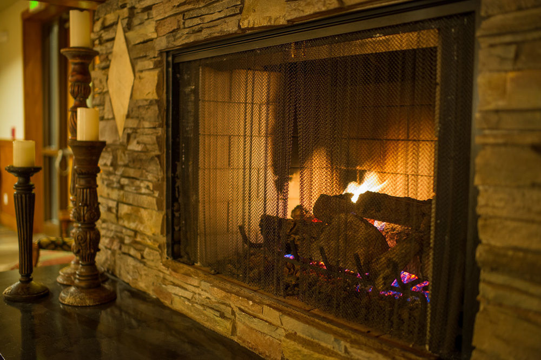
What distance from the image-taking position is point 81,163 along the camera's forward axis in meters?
2.42

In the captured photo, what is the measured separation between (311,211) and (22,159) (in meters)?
1.60

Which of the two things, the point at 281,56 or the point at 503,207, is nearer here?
the point at 503,207

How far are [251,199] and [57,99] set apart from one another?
367 centimetres

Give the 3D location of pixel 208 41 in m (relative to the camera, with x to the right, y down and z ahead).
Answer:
(-0.29, -0.65, 2.23)

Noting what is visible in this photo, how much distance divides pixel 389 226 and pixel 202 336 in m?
1.00

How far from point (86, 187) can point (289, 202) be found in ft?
3.48

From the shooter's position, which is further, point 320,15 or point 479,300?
point 320,15

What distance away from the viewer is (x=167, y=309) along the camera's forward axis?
97.8 inches

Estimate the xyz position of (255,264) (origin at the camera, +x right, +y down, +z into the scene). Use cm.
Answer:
(-7, 39, 217)

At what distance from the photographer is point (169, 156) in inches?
101

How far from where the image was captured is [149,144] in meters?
2.67

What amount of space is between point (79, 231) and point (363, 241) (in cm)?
154

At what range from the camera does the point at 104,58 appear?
3051mm

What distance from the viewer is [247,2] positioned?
1.98 m

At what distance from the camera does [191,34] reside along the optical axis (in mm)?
2283

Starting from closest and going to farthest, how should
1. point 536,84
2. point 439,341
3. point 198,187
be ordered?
point 536,84
point 439,341
point 198,187

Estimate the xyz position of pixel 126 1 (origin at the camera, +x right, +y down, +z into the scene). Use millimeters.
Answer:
(-839, -1040, 2770)

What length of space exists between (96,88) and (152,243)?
1.17 metres

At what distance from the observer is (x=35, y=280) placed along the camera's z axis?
288cm

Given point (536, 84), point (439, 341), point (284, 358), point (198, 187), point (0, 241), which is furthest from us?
point (0, 241)

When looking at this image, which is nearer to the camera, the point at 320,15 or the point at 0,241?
the point at 320,15

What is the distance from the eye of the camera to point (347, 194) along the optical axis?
5.67ft
